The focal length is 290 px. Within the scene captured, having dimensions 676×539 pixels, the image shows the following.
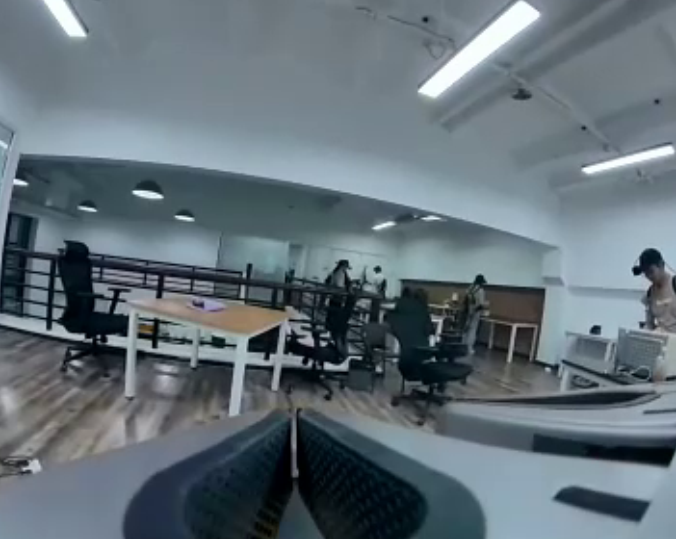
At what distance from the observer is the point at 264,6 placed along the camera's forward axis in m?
2.23

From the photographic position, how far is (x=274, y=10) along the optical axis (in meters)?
2.28

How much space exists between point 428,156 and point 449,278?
9.540 ft

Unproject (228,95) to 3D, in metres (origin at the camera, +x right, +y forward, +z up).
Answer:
(-1.208, 2.890, 2.025)

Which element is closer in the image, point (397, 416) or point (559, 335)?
point (397, 416)

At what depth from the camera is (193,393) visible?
6.897 feet

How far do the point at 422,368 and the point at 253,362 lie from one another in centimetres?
179.0

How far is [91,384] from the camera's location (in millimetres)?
1743

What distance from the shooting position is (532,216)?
14.827 ft

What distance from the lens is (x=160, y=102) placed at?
8.665 feet

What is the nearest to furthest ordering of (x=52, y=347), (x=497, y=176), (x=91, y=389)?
(x=91, y=389) → (x=52, y=347) → (x=497, y=176)

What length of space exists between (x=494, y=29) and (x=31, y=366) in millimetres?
4434

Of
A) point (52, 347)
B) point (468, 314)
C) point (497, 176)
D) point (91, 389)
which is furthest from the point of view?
point (468, 314)

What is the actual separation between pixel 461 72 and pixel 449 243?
4.18 metres

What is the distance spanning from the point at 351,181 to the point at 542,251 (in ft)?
14.15

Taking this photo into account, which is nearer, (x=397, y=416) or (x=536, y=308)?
(x=397, y=416)

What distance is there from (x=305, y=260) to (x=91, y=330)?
346.2 centimetres

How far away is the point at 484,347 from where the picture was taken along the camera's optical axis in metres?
5.93

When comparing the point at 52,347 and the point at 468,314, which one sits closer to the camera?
the point at 52,347

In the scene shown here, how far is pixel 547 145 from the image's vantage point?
3.85 m

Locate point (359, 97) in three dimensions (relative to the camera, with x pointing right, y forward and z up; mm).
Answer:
(315, 3410, 2184)

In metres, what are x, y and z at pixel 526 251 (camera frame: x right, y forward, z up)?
(3.856, 5.547, 0.370)

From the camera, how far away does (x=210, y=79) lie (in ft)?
9.20
